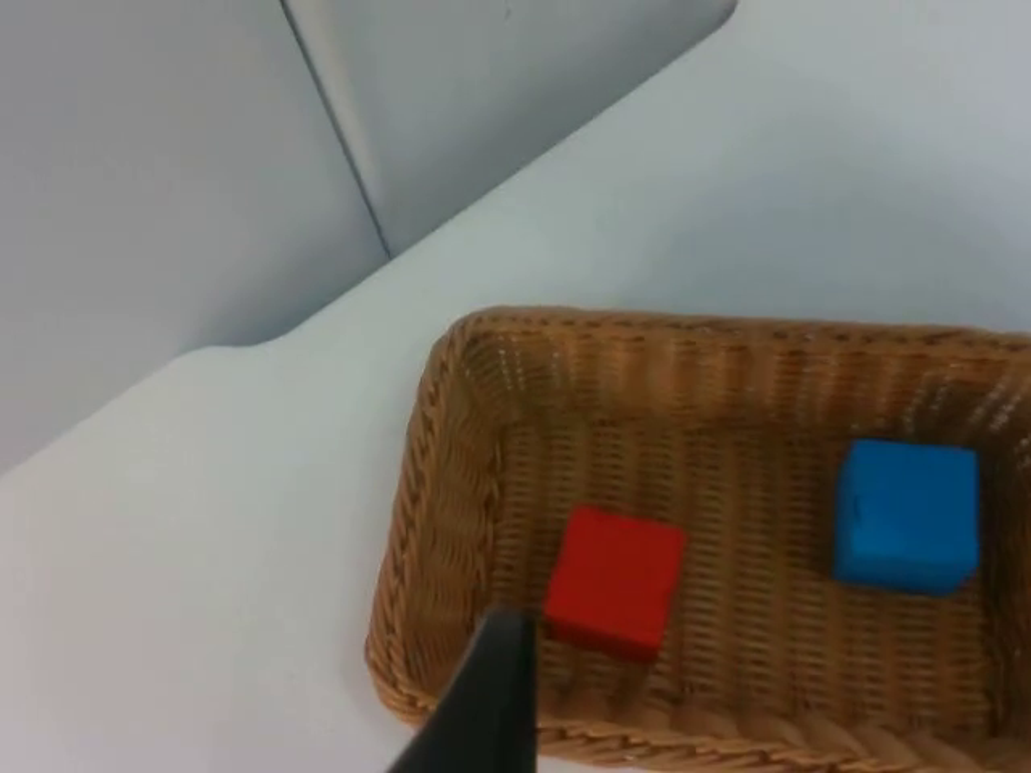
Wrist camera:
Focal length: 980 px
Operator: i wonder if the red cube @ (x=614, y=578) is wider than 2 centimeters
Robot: yep
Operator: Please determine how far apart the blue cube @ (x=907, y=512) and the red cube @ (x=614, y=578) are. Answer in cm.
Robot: 12
